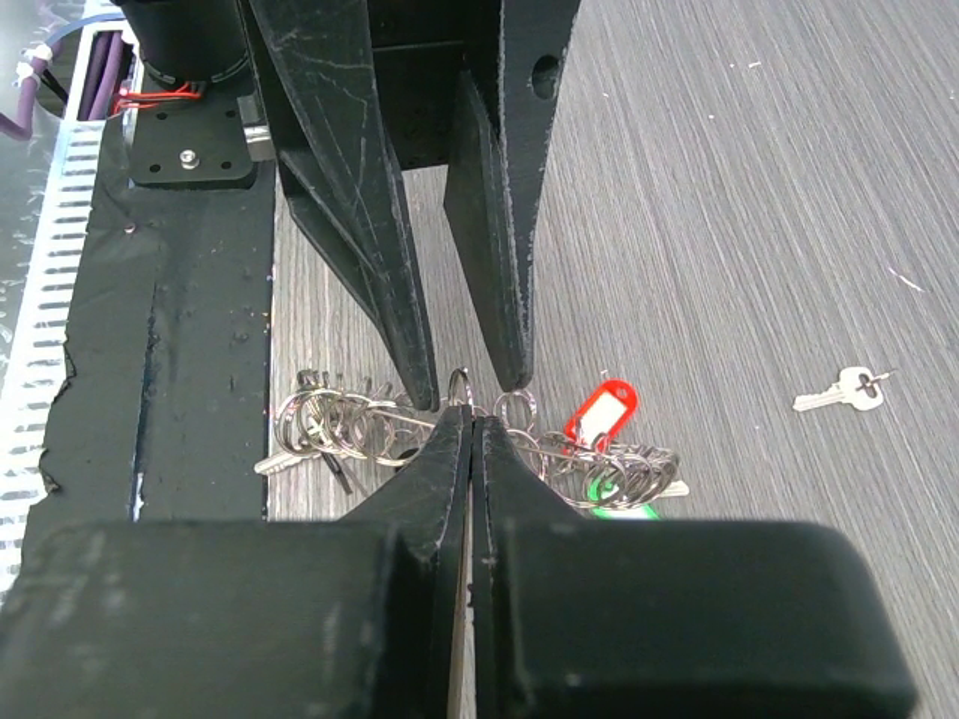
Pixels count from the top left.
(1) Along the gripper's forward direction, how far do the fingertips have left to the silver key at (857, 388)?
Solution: About 0.111 metres, forward only.
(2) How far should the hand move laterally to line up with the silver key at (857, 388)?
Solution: Estimate: 0.208 metres to the right.
